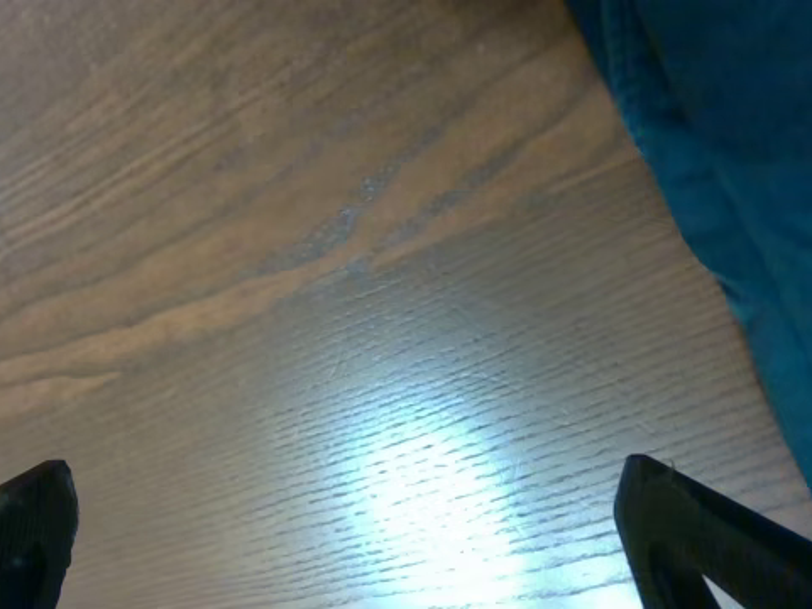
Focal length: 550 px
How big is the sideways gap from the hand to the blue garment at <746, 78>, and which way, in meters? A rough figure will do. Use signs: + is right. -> +0.13
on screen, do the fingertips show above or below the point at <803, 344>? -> below
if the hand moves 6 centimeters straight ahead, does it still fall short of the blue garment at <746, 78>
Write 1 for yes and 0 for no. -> 1
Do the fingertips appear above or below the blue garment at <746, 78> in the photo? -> below
